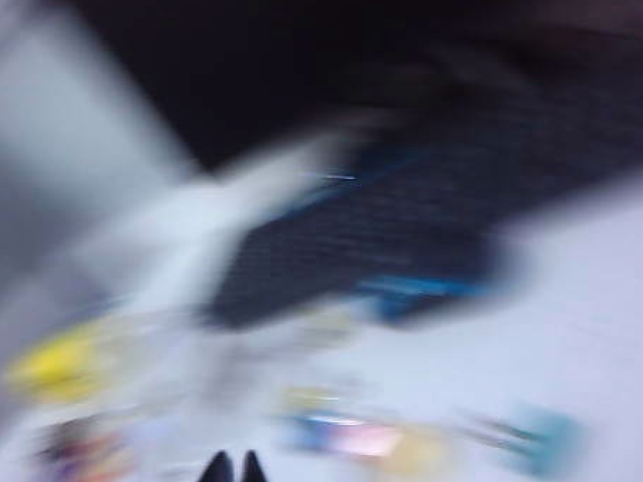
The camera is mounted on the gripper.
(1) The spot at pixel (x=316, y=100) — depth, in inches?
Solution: about 22.2 inches
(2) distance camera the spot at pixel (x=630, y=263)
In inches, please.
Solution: about 12.9 inches
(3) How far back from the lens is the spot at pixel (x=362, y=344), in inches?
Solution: about 16.4 inches
